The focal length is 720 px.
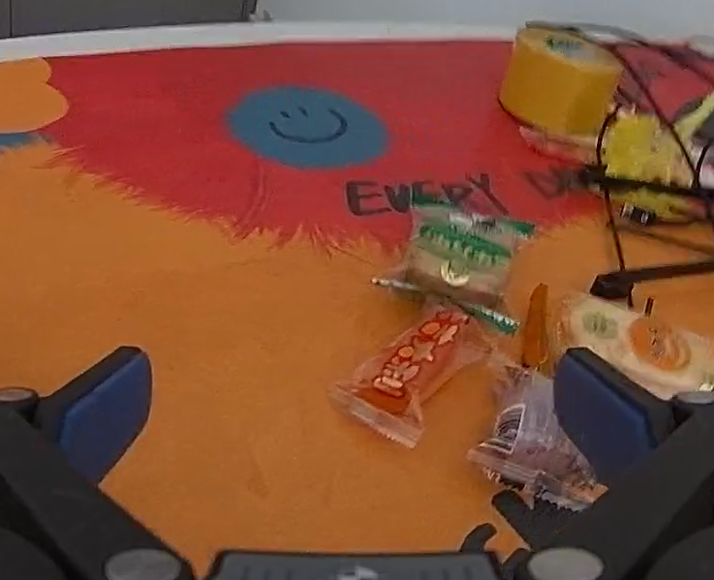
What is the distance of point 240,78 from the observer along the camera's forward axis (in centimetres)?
44.0

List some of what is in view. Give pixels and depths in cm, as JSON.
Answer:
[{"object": "table", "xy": [208, 313], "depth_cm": 29.4}]

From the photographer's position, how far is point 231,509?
232mm

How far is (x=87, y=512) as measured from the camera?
0.072 meters

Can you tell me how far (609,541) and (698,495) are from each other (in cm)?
1.7

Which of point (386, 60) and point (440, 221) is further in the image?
point (386, 60)

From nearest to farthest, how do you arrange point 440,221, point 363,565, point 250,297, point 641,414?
point 363,565 → point 641,414 → point 250,297 → point 440,221

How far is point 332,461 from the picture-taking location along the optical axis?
0.255 meters

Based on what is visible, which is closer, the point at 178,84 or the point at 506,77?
the point at 178,84

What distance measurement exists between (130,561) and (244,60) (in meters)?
0.436

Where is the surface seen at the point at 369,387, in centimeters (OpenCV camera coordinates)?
(0.5, 3.6, 26.6)

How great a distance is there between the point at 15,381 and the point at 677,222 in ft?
1.217

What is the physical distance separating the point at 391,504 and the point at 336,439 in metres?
0.033

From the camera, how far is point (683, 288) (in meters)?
0.369

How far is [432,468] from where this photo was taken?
0.261 metres

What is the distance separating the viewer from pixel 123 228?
31.9 cm

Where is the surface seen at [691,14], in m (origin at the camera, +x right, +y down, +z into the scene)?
(0.412, -0.325, 0.767)

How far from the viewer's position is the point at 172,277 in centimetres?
30.4
